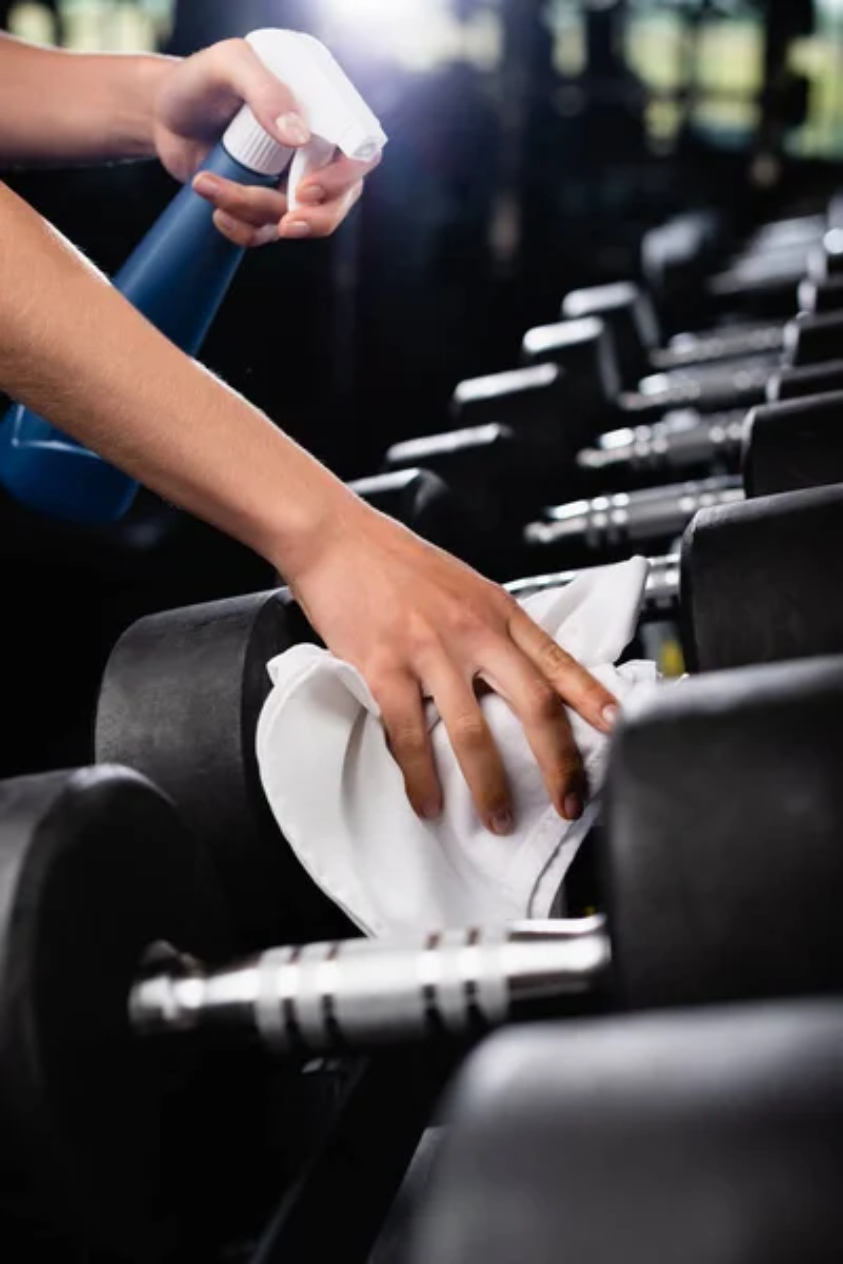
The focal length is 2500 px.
* **the spray nozzle at 315,106 distance from viewpoint (millimetres):** 1479
* **the black rubber weight at 211,751 distance to camera (millimetres):** 1204
* **the white cloth at 371,799 depth value (millimetres):** 1184
* **depth reading for the spot at 749,1031 (millimetres):** 784
